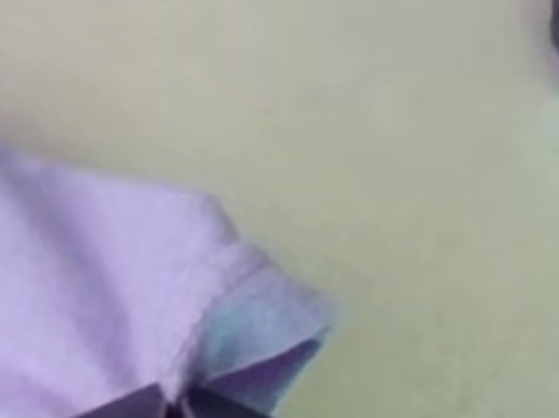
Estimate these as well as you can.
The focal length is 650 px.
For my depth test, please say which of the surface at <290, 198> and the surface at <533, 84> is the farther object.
The surface at <533, 84>, it's more distant.
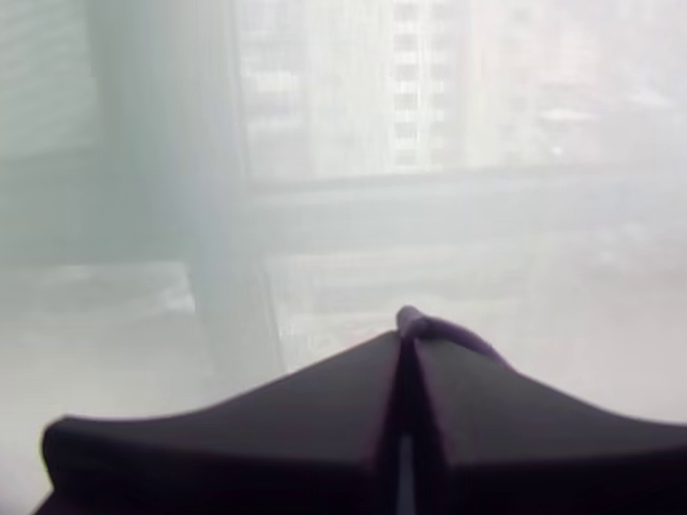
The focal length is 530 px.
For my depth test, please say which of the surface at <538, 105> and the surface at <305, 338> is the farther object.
The surface at <305, 338>, it's more distant.
